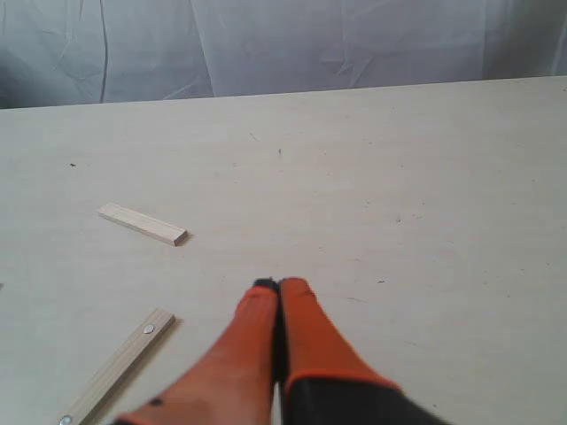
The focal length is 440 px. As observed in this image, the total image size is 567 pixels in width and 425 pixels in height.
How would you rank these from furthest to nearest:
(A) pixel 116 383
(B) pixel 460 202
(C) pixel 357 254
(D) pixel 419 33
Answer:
1. (D) pixel 419 33
2. (B) pixel 460 202
3. (C) pixel 357 254
4. (A) pixel 116 383

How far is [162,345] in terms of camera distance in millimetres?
321

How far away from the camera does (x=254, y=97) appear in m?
0.67

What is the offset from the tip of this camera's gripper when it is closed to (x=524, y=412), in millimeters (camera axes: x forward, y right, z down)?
(137, 142, 96)

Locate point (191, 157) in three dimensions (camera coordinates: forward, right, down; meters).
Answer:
(0.541, -0.112, -0.046)

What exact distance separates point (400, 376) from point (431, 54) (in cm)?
58.6

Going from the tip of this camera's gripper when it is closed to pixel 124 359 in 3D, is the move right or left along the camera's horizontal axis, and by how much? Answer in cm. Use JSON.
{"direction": "left", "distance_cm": 11.2}

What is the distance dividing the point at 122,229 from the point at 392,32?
524 millimetres

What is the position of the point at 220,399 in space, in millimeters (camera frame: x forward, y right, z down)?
(64, -9, 30)

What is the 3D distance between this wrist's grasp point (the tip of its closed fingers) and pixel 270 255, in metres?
0.27

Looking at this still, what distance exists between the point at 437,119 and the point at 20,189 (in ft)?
1.68

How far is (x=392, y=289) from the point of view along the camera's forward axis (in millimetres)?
341

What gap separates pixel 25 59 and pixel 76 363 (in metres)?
0.71

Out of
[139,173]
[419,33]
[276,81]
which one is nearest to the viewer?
[139,173]

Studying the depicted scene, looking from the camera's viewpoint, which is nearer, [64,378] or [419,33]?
[64,378]

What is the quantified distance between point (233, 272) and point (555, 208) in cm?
29.3

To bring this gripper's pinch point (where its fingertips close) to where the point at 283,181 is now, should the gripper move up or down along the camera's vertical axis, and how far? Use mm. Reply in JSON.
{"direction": "up", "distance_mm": 46}

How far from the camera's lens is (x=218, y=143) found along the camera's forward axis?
561 mm

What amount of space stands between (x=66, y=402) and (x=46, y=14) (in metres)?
0.71

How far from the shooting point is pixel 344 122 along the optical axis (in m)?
0.57

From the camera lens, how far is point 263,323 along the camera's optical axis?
9.1 cm

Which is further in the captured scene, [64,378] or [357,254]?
[357,254]

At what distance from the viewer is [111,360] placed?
31.4 centimetres

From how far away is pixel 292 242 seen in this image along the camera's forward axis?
0.40 meters

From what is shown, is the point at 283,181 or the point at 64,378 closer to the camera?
the point at 64,378

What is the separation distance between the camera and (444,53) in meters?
0.72

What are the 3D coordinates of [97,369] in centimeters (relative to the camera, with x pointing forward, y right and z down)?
(31.1, -13.0, 12.4)
